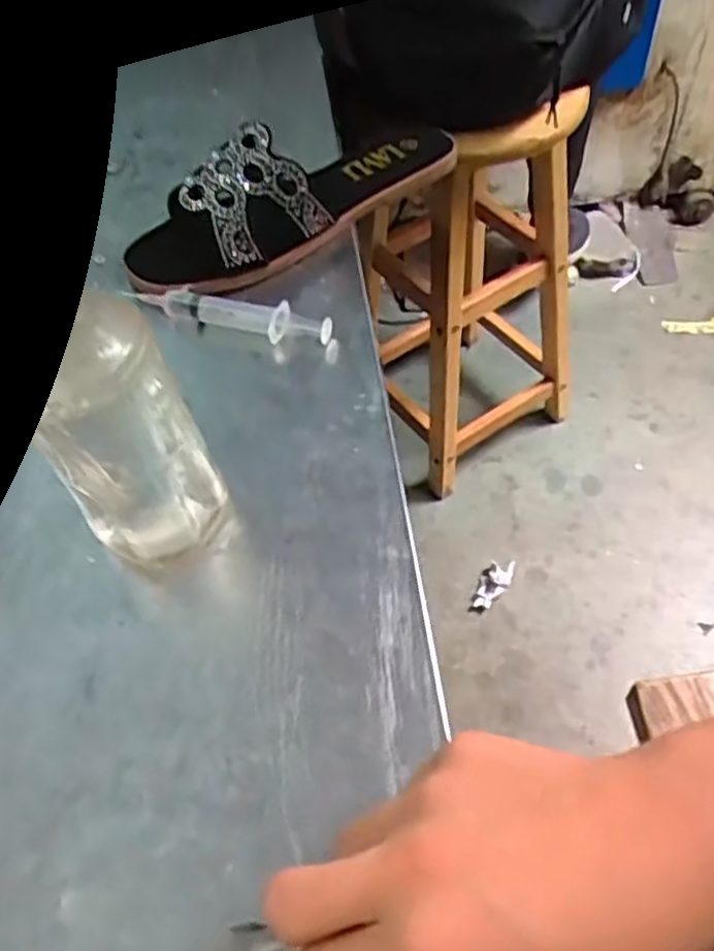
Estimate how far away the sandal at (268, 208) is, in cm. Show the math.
Edge pixels: (138, 290), (418, 130)
Actual size ≈ 21.5 cm
Size in the image = √((418 − 138)² + (290 − 130)²) = 322 px
Focal length ≈ 760 px
Distance from the camera = focal length × actual size ÷ size in the image = 760 × 21.5 ÷ 322 = 50.7 cm
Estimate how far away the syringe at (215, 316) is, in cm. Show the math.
Edge pixels: (123, 295), (330, 317)
Actual size ≈ 13.0 cm
Size in the image = √((330 − 123)² + (317 − 295)²) = 208 px
Distance from the camera = focal length × actual size ÷ size in the image = 760 × 13.0 ÷ 208 = 47.5 cm
